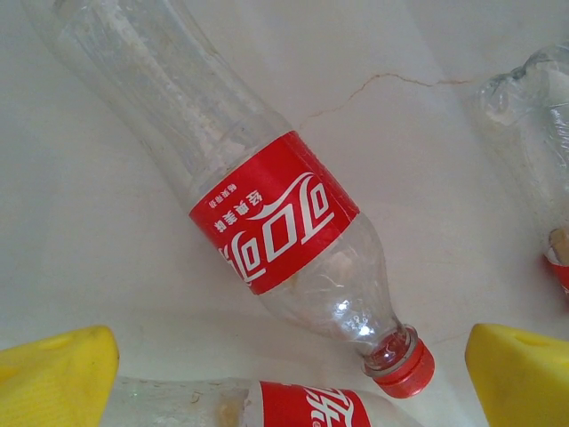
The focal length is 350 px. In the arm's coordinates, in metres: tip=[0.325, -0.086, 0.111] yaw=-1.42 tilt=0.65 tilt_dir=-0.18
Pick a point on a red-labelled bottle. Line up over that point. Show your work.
Red-labelled bottle: at (276, 213)
Going straight down, the gripper lands at: (246, 307)
Gap right in the image ~ 0.003 m
Gap up in the image ~ 0.041 m
Image right, in the arm's axes = (cos(yaw), sin(yaw)) = (cos(-1.42), sin(-1.42)) = (0.150, -0.989)
Image up, in the arm's axes = (-sin(yaw), cos(yaw)) = (0.989, 0.150)
Move = gap right * image right + gap up * image up = 0.003 * (0.150, -0.989) + 0.041 * (0.989, 0.150) = (0.041, 0.003) m
New position = tip + move = (0.325, -0.086) + (0.041, 0.003) = (0.366, -0.083) m
Distance to move = sqrt(0.041**2 + 0.003**2) = 0.041 m
Lined up before the move (within 0.02 m)? 0.041 >= 0.02, so no
